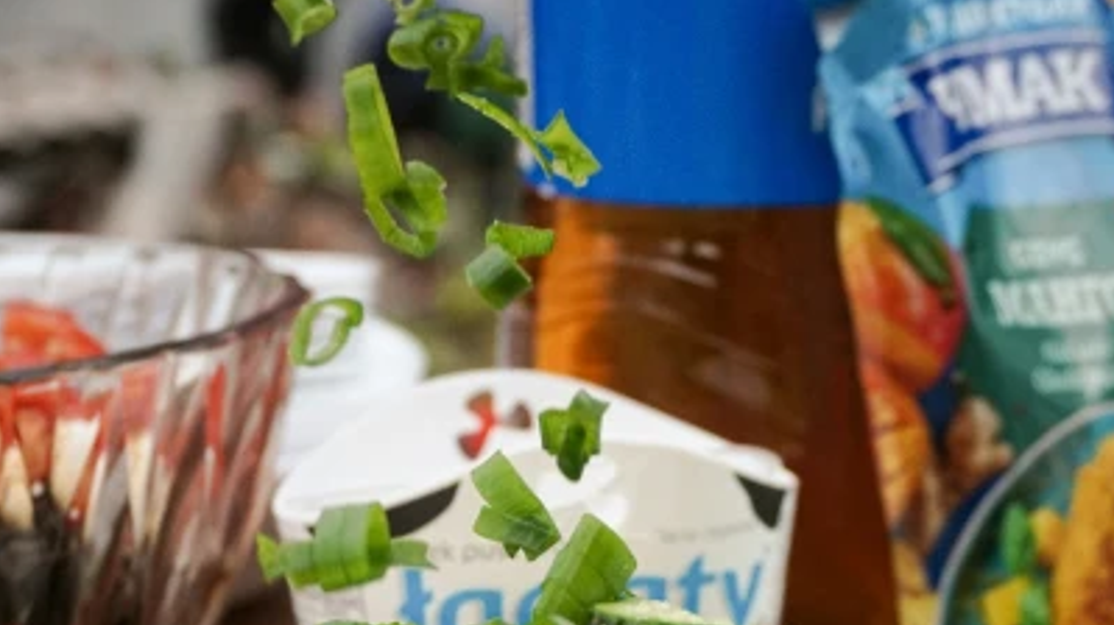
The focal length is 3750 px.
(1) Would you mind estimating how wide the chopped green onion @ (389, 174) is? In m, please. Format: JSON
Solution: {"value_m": 0.009}
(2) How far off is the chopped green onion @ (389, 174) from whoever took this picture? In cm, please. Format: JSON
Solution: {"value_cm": 54.4}
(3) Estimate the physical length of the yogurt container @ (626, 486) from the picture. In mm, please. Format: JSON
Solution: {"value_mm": 89}
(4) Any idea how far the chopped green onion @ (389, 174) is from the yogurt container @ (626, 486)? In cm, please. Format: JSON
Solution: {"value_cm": 12.2}
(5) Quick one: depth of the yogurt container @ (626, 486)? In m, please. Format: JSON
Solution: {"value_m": 0.650}
